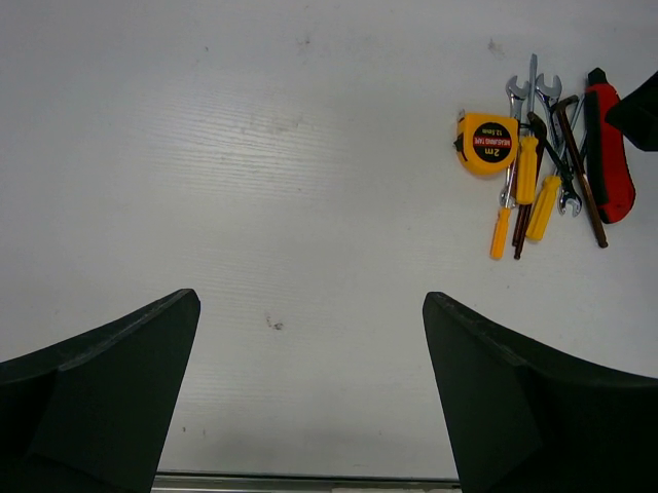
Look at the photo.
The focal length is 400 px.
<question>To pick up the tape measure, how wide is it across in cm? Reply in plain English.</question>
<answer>The tape measure is approximately 5.8 cm in width.</answer>
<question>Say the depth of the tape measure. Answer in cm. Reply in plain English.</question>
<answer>The camera depth at the tape measure is 38.1 cm.</answer>
